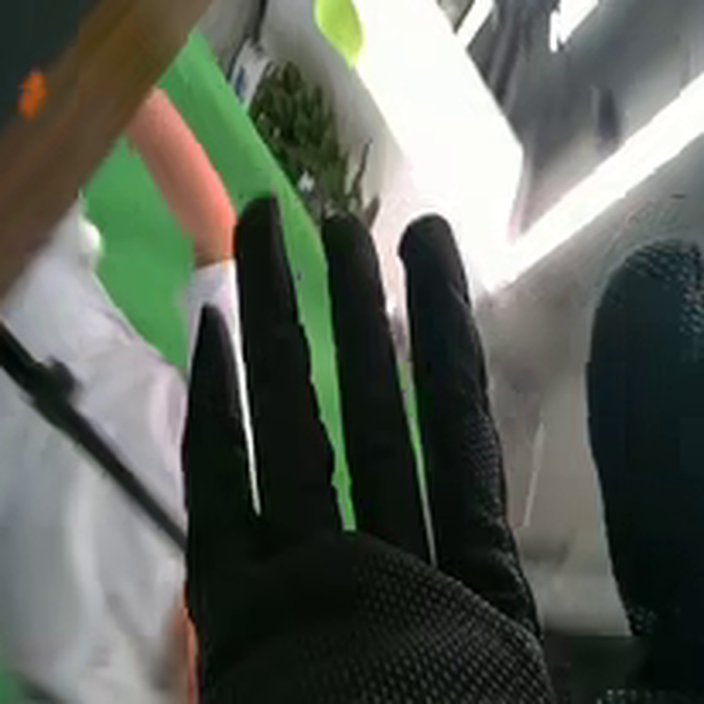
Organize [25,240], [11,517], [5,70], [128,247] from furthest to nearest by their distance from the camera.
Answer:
[128,247] > [11,517] > [25,240] > [5,70]

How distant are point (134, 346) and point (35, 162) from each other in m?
0.410

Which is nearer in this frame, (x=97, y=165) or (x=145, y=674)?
(x=97, y=165)

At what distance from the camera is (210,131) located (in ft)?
3.787

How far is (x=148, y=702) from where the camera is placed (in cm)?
60.6

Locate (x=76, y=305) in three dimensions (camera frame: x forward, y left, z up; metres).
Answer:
(0.661, 0.471, 0.044)

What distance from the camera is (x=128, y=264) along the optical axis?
1.091 m

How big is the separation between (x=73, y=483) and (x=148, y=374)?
0.501 feet

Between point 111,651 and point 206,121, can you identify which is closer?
point 111,651

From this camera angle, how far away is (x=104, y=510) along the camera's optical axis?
59.5 cm

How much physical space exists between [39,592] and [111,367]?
0.215 meters

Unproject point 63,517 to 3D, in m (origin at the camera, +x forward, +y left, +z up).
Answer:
(0.575, 0.432, -0.140)

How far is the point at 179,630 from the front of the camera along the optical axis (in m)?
0.629

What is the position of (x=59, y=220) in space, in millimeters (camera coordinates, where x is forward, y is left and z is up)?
(394, 298, 75)

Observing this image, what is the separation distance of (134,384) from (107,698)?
0.917ft

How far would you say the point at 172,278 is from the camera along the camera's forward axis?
1.152 meters

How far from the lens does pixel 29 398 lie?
38.0cm

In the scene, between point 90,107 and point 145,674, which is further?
point 145,674

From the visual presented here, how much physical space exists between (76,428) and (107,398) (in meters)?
0.285

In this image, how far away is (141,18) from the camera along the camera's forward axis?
0.395m

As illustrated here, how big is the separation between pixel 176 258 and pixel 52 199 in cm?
83.7

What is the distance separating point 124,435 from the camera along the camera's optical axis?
2.102ft

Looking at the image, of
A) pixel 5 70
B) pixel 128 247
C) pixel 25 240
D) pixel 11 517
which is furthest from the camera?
pixel 128 247
